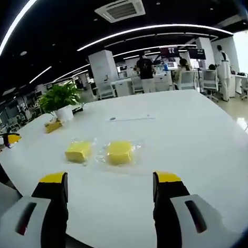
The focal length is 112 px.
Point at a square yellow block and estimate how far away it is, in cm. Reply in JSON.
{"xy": [78, 151], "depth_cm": 37.6}
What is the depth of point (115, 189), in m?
0.25
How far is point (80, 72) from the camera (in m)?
5.67
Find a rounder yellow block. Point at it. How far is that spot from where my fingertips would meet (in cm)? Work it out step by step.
Where the fingertips would meet: pixel (119, 170), depth ≈ 12.8 cm
Rounder yellow block: pixel (119, 152), depth ≈ 32.4 cm
Forward = object depth − fingertip depth = 32.4 − 12.8 = 19.6 cm
Right of the fingertips ≈ 1.9 cm
Down from the fingertips ≈ 2.7 cm
Total distance = √(forward² + right² + down²) = √(19.6² + 1.9² + 2.7²) = 19.9 cm
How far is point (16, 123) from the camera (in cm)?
411.3
